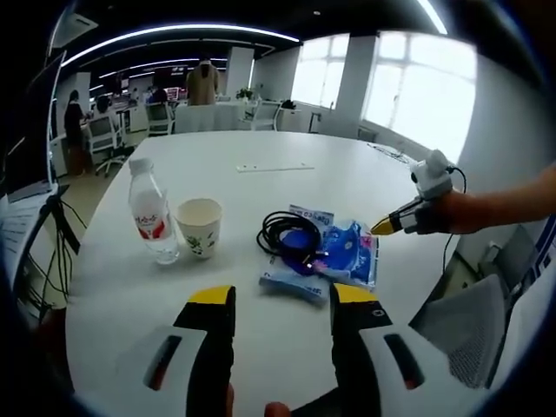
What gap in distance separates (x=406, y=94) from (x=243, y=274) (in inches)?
115.63

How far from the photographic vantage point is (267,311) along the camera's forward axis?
220mm

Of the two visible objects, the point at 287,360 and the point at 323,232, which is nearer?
the point at 287,360

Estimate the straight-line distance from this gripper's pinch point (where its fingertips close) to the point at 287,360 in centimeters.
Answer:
14.1

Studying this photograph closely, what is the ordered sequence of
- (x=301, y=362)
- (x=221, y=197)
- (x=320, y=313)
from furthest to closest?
1. (x=221, y=197)
2. (x=320, y=313)
3. (x=301, y=362)

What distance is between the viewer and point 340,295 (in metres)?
0.096

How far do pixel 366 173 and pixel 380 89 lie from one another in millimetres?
2472

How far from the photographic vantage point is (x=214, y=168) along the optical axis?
0.548 meters

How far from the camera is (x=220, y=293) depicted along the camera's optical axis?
0.096 m

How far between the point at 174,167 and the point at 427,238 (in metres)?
0.837

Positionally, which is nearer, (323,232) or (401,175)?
(323,232)

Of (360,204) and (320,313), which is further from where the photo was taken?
(360,204)

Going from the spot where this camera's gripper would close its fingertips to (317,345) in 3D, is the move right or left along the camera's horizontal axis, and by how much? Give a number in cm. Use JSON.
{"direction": "right", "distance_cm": 4.7}

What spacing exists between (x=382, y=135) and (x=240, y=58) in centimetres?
500.6

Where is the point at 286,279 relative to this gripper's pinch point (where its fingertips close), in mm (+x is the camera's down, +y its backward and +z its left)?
(54, -128, -7)

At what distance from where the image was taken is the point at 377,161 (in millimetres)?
1027

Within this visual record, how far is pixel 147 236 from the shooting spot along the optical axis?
200 mm

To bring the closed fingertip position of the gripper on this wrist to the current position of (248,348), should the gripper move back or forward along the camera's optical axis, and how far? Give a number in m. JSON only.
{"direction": "forward", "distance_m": 0.046}

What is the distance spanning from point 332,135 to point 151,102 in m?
3.197

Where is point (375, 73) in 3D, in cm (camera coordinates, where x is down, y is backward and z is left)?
(-216.7, -210.4, -149.9)

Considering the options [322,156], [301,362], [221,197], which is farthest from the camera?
[322,156]

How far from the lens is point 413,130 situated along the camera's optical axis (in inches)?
74.69

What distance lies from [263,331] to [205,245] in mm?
149

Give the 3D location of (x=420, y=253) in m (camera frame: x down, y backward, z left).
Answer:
(0.117, -0.359, -0.346)

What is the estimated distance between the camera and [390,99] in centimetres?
206.9

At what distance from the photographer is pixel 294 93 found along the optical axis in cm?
410.5

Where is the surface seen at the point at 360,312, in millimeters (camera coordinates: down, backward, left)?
(54, -78, -40)
